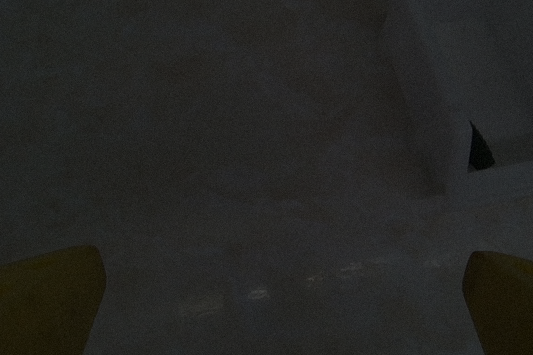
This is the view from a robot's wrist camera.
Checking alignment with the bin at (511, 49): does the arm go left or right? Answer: right
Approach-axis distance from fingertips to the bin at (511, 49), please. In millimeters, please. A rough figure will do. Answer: around 248 mm
